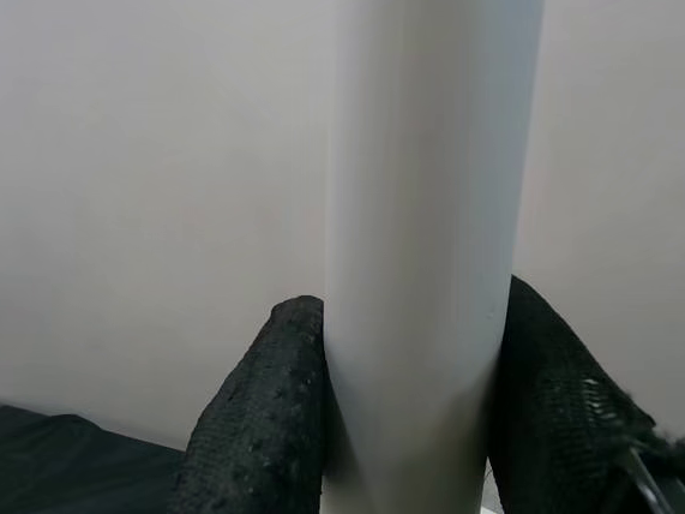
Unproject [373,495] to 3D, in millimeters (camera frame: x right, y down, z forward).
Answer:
(5, 36, 73)

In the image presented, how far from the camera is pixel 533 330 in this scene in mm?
69

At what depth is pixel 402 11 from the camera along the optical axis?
5.7 cm

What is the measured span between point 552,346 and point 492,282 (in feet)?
0.040

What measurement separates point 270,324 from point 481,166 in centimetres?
4.1

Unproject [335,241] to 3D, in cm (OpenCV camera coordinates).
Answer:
(-0.1, -0.2, 6.7)

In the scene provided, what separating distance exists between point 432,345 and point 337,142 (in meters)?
0.030

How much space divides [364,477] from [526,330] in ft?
0.107

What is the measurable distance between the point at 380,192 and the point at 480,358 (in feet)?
0.089

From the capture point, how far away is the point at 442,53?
0.057 meters

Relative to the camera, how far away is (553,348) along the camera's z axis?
6.5 centimetres

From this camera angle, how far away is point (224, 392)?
64 mm

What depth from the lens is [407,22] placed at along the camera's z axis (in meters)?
0.057

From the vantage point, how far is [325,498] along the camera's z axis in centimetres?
7.8

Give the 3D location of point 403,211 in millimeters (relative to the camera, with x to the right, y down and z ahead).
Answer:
(8, -6, 60)

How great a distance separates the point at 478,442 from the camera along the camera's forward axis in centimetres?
7.2

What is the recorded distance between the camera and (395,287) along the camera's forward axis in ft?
0.205
